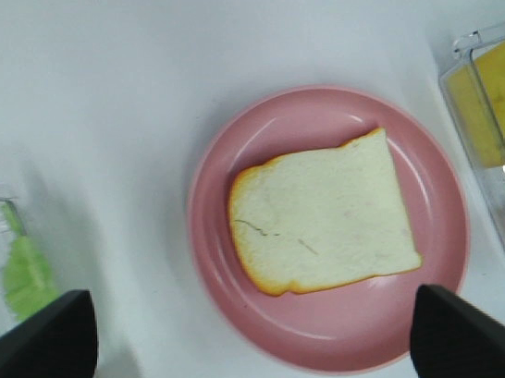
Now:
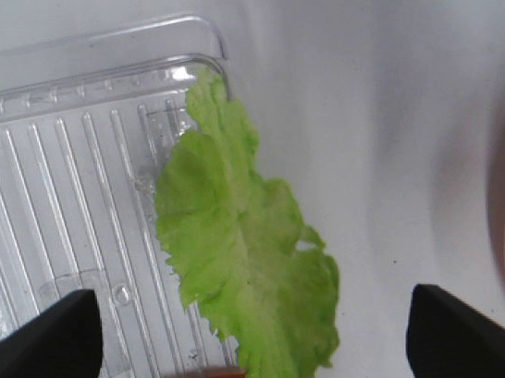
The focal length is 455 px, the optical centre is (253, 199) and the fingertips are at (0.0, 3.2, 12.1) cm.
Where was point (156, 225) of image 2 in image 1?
[7, 297]
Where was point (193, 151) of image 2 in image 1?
[20, 250]
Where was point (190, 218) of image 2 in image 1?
[22, 290]
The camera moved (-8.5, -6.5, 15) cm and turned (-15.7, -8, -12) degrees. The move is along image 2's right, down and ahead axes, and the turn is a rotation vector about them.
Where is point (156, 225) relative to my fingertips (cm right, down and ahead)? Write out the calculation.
In image 1: (7, 297)
Lens distortion: small
Without the rotation = (7, 297) rotated by (15.7, 8, 12) degrees = (84, 126)
Parallax in y = 126 - 225 = -99 px
Pixels from centre = 126 - 199 = -73 px
Depth = (focal length × move down - pixels from centre × move ahead) / parallax = (455 × (-6.5) - (-73) × 15) / (-99) = (-2957.5 - (-1095)) / (-99) = -1862.5 / (-99) = 18.8 cm
Right of the camera = (x - centre x) × depth / focal length = (156 - 253) × 18.8 / 455 = -4.0 cm
Down from the camera = (y - centre y) × depth / focal length = (225 - 199) × 18.8 / 455 = 1.1 cm
From the fingertips = (right, down, depth) - fingertips = (-4.0, 1.1, 18.8) - (0.0, 3.2, 12.1) = (-4.0, -2.1, 6.7) cm
If I closed now, would that point be between the fingertips? no
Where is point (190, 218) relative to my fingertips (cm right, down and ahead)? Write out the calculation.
In image 1: (22, 290)
Lens distortion: small
Without the rotation = (22, 290) rotated by (15.7, 8, 12) degrees = (97, 123)
Parallax in y = 123 - 218 = -95 px
Pixels from centre = 123 - 199 = -76 px
Depth = (focal length × move down - pixels from centre × move ahead) / parallax = (455 × (-6.5) - (-76) × 15) / (-95) = (-2957.5 - (-1140)) / (-95) = -1817.5 / (-95) = 19.1 cm
Right of the camera = (x - centre x) × depth / focal length = (190 - 253) × 19.1 / 455 = -2.6 cm
Down from the camera = (y - centre y) × depth / focal length = (218 - 199) × 19.1 / 455 = 0.8 cm
From the fingertips = (right, down, depth) - fingertips = (-2.6, 0.8, 19.1) - (0.0, 3.2, 12.1) = (-2.6, -2.4, 7.0) cm
If I closed now, would that point be between the fingertips? no
